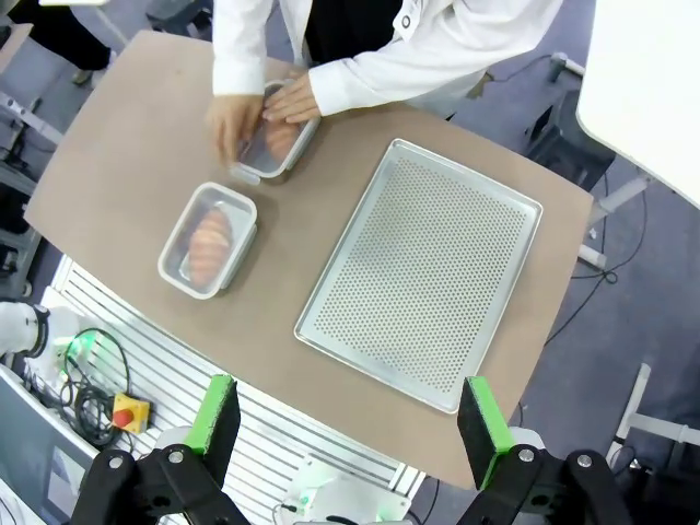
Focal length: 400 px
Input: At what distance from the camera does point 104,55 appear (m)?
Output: 1.780 m
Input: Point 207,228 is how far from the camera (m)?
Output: 0.680 m
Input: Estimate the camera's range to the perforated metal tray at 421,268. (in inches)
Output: 26.5 in
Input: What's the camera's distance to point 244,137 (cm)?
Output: 68.1 cm
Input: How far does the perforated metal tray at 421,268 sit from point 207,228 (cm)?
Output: 38.7 cm
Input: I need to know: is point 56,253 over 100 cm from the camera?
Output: yep
